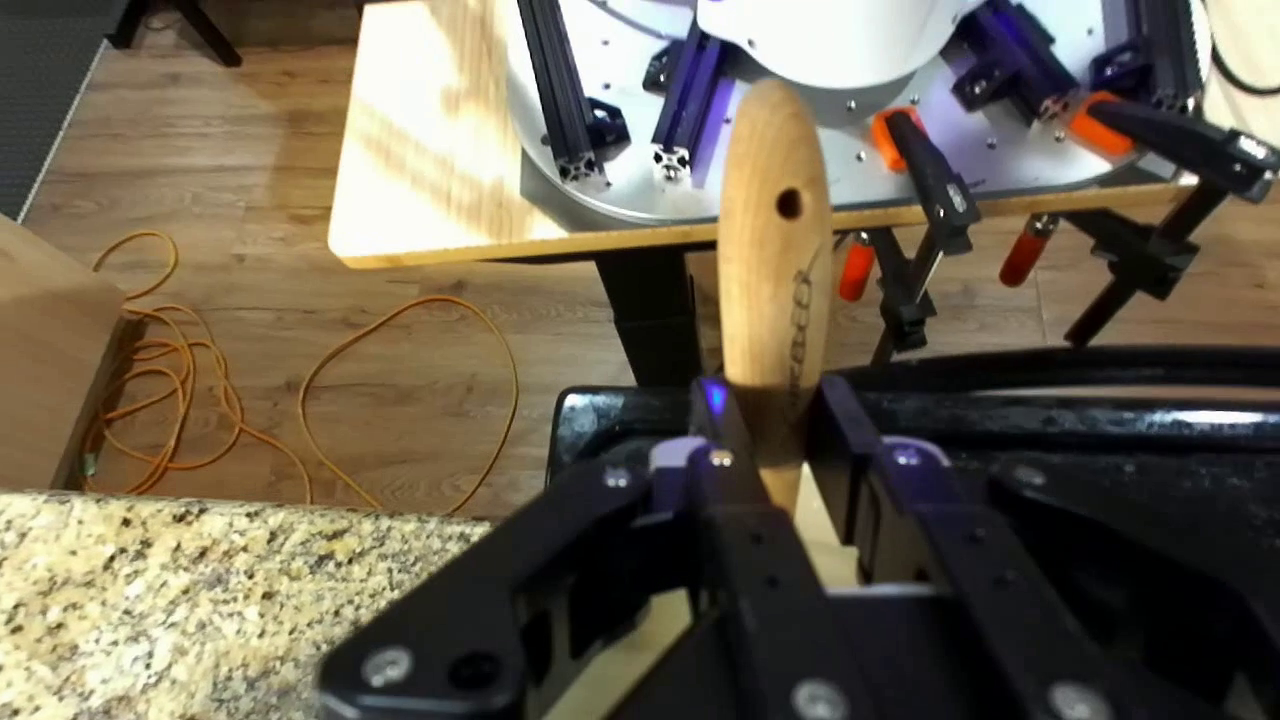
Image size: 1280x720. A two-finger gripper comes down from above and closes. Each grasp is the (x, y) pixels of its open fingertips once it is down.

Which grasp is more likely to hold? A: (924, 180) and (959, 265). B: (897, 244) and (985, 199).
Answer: B

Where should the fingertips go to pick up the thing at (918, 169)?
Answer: [[877, 201], [979, 180]]

